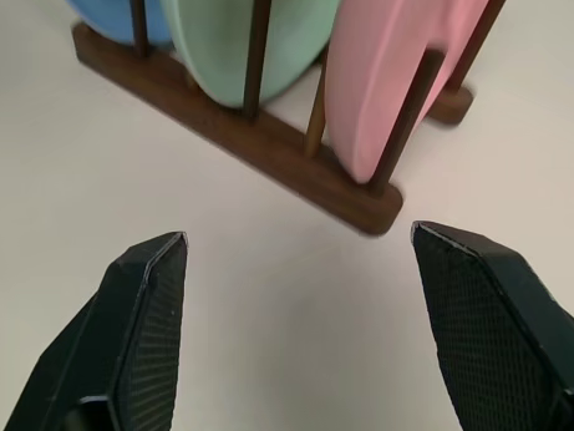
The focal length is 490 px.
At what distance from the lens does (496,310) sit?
0.232 feet

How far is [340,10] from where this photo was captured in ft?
0.517

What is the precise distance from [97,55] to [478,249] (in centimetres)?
26.1

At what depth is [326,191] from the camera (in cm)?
24.3

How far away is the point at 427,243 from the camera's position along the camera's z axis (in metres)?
0.096

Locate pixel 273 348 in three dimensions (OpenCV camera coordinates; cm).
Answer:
(-0.6, 5.4, 20.2)

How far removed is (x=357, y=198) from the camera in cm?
23.9

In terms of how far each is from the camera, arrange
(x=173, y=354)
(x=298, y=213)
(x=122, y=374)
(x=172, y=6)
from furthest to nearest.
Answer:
(x=298, y=213) > (x=172, y=6) > (x=173, y=354) > (x=122, y=374)

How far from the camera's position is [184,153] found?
0.266 metres

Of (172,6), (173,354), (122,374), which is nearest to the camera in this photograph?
(122,374)

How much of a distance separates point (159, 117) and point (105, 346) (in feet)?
0.768

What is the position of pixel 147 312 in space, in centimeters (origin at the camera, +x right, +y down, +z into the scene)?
(-2.0, 1.4, 6.9)

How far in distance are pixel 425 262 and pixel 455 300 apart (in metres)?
0.015

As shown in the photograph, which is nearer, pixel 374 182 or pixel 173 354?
pixel 173 354

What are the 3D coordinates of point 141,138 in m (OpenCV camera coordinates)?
(-0.081, -0.042, 0.268)

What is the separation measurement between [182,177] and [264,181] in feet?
0.142

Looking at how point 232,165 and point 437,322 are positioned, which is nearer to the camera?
point 437,322

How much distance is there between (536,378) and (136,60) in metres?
0.268

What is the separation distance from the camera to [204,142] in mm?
273

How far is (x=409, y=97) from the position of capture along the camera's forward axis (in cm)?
19.3

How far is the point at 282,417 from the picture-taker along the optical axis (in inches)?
7.19

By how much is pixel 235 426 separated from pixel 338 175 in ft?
0.413

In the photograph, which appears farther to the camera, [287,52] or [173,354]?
[287,52]
